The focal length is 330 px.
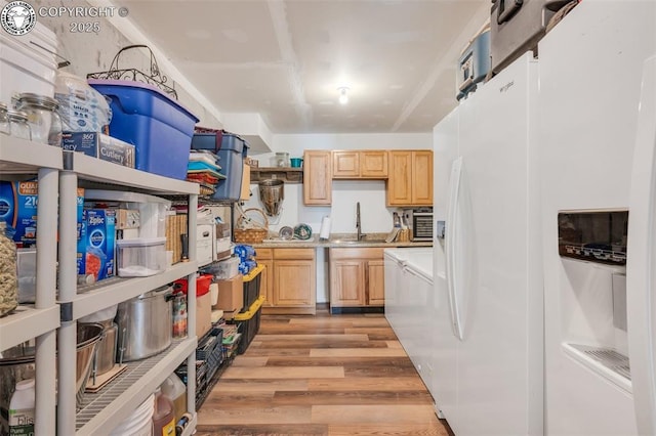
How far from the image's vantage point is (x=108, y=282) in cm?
115

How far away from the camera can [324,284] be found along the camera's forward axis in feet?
15.1

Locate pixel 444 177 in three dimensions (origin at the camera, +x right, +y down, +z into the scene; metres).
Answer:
(0.62, -0.22, 1.77)

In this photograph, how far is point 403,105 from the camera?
3.62 m

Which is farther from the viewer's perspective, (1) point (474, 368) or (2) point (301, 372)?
(2) point (301, 372)

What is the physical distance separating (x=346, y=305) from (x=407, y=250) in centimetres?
104

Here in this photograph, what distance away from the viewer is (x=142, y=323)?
137cm

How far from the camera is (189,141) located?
5.45 feet

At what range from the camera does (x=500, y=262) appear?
1159 mm

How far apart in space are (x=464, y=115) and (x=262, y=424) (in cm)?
196

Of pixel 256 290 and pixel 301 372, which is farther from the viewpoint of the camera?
pixel 256 290

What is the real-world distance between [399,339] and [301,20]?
8.93ft

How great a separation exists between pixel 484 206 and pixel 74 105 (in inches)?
59.3

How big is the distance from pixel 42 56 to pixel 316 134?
12.6 feet

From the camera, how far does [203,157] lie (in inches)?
79.0

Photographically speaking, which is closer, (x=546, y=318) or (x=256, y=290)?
(x=546, y=318)

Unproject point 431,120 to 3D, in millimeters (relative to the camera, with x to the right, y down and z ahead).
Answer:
(1303, -1238, 4164)

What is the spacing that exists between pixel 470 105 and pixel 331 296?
3.09 metres

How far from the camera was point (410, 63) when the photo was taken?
8.64ft

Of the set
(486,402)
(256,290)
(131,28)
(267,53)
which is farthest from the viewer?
(256,290)

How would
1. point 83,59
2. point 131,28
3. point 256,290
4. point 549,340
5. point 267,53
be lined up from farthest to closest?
1. point 256,290
2. point 267,53
3. point 131,28
4. point 83,59
5. point 549,340

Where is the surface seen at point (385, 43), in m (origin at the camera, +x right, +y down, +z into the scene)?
(0.41, -1.23, 2.32)

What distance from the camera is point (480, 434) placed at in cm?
132
